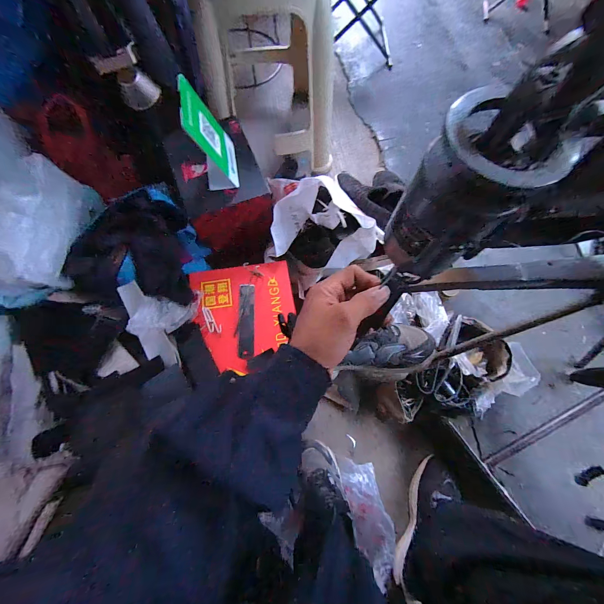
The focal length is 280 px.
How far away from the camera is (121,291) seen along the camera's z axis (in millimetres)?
552

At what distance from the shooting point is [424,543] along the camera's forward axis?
566 mm

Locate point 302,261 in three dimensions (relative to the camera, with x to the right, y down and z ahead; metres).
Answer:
(0.001, -0.106, 0.741)

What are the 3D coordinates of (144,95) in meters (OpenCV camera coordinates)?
(-0.311, -0.409, 0.562)

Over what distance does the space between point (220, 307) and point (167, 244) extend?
0.166 meters

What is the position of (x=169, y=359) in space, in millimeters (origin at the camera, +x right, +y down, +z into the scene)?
(-258, 113, 554)

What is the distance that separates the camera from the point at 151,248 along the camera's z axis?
1.864ft

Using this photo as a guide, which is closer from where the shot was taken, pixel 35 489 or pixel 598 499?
pixel 35 489

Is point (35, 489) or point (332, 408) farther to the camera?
point (332, 408)

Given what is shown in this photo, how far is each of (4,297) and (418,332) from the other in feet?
2.263

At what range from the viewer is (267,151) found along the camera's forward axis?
2.779 ft

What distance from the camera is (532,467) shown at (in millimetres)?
687

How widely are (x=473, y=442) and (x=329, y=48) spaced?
1213mm

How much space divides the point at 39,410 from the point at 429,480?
0.806 meters

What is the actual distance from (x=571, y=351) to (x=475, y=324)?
0.313 meters

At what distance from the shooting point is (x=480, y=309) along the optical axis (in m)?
0.741

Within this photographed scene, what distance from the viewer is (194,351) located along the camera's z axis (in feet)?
1.890

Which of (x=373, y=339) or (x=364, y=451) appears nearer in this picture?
(x=373, y=339)

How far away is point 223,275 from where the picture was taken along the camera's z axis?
0.638 metres

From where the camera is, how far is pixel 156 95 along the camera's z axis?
56.5 cm

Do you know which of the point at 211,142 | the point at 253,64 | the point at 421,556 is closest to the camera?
the point at 211,142

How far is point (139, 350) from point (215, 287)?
0.195m

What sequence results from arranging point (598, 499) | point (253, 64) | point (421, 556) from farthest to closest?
point (253, 64) > point (598, 499) > point (421, 556)
